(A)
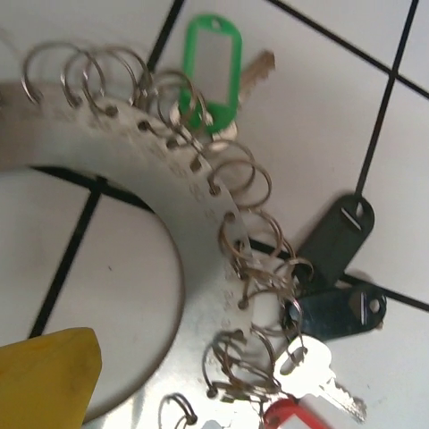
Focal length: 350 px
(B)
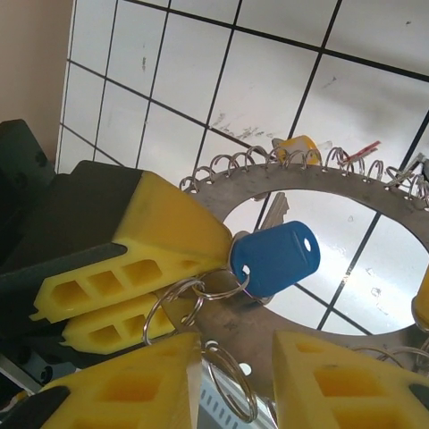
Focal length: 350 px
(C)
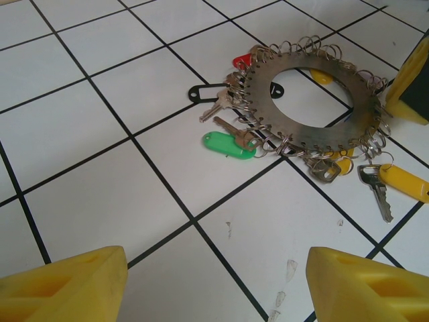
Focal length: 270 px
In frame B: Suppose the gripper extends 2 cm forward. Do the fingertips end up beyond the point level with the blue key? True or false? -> False
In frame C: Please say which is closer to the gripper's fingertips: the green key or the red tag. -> green key
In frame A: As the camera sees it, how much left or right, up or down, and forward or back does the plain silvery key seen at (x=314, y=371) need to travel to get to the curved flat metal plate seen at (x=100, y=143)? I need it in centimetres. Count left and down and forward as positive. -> [7.9, -9.1, -2.4]
